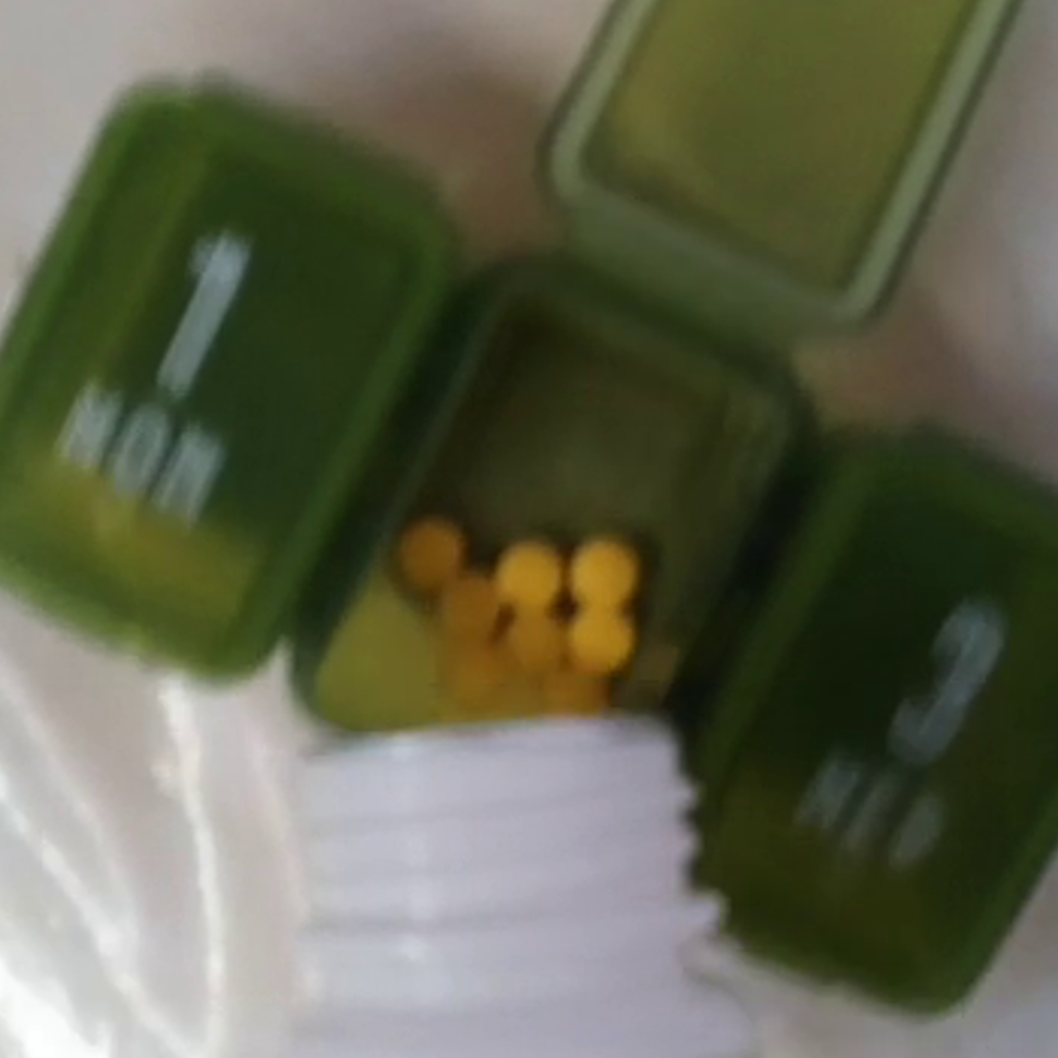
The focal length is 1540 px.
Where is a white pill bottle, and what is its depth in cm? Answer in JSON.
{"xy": [503, 923], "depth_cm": 7.9}
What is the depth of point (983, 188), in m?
0.131
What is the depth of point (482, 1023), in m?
0.077
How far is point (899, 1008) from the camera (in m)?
0.111
